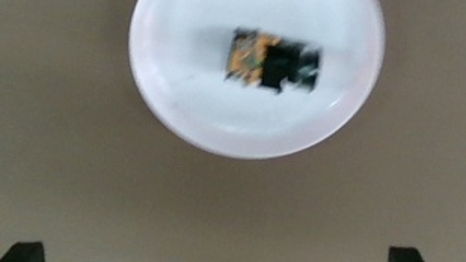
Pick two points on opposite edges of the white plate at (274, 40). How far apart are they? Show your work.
Physical size ≈ 18.7 cm
Edge pixels: (130, 40), (383, 40)
Size in pixels = 383 - 130 = 253 px
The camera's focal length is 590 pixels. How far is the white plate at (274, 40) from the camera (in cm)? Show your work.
Depth = focal length · physical size / size in pixels = 590 · 18.7 / 253 = 43.6 cm
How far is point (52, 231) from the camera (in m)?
0.511
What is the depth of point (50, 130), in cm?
47.3
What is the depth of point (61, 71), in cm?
45.4
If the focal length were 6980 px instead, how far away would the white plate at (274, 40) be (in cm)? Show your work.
Depth = focal length · physical size / size in pixels = 6980 · 18.7 / 253 = 515.9 cm
